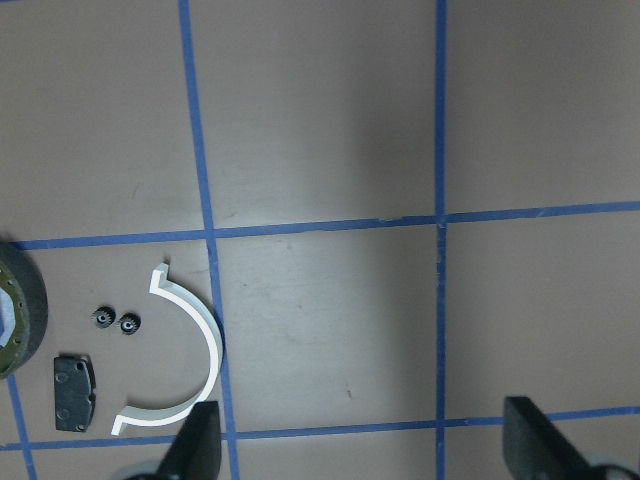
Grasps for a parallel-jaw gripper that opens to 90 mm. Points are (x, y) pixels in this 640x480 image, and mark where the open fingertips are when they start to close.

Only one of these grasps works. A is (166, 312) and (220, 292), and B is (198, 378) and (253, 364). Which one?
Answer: A

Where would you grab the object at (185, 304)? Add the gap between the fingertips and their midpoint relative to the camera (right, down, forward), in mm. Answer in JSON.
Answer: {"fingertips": [[194, 323], [221, 313]], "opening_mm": 32, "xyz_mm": [-123, 82, 497]}

